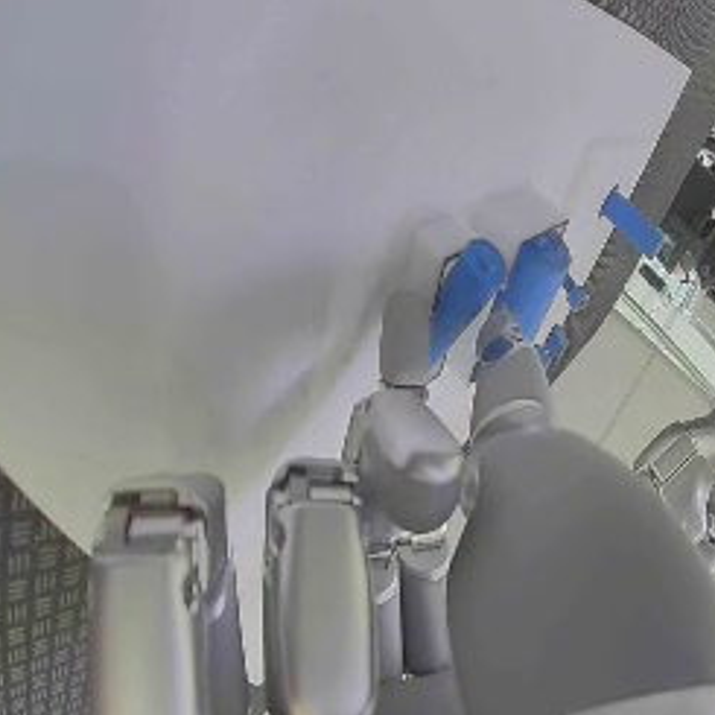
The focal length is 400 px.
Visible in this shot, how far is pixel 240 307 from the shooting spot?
3.62 inches

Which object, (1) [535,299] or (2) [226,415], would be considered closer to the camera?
(2) [226,415]

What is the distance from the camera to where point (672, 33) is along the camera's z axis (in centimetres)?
15.7

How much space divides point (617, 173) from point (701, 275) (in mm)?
1795

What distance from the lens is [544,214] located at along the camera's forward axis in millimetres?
143

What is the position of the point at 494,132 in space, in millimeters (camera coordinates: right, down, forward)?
(41, -60, 116)

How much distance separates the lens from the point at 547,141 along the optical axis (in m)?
0.138

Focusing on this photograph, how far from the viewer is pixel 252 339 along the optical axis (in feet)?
0.327

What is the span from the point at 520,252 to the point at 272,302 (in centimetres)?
8.9

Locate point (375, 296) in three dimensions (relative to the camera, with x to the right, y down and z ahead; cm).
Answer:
(0.5, -1.5, 12.5)

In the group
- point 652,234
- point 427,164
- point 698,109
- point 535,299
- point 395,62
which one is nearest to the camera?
point 395,62

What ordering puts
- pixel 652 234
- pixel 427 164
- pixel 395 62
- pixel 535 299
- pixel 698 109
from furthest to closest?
pixel 698 109
pixel 652 234
pixel 535 299
pixel 427 164
pixel 395 62

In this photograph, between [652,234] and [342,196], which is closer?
[342,196]

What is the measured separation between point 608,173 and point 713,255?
182.1 centimetres

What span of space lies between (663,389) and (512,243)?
4.133ft

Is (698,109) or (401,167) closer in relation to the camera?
(401,167)

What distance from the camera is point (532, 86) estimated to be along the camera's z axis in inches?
4.47

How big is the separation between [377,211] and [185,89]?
5.7 cm

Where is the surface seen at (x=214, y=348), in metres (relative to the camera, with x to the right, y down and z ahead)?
(-0.034, -0.002, 0.092)

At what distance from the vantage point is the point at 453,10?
0.080 meters

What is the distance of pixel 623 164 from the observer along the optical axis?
0.209 meters

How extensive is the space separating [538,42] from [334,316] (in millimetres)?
94

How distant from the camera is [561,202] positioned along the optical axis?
17.6cm
